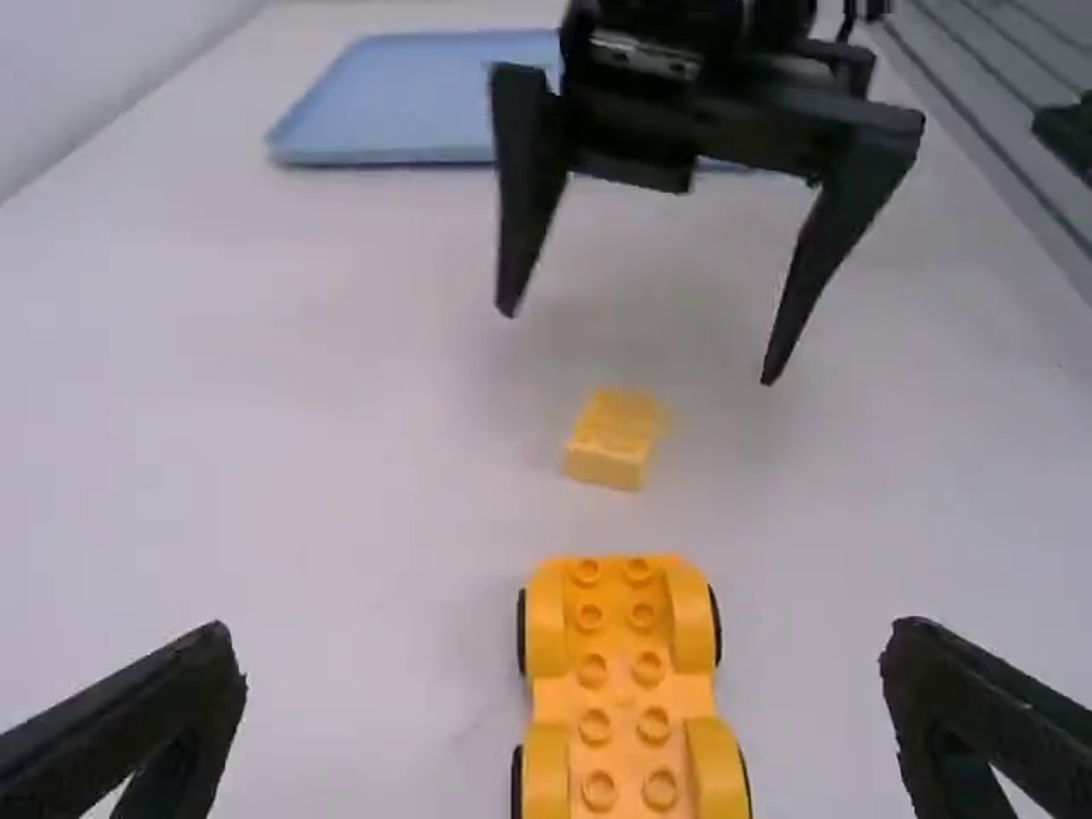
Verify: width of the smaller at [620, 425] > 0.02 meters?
Yes
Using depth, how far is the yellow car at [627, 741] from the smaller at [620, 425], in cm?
As the crow flies, the yellow car at [627, 741] to the smaller at [620, 425] is 12.3 centimeters.
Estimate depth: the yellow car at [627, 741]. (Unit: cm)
The yellow car at [627, 741] sits 18.1 centimeters from the camera.
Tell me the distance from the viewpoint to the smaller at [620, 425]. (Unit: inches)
The smaller at [620, 425] appears at a camera distance of 10.6 inches.
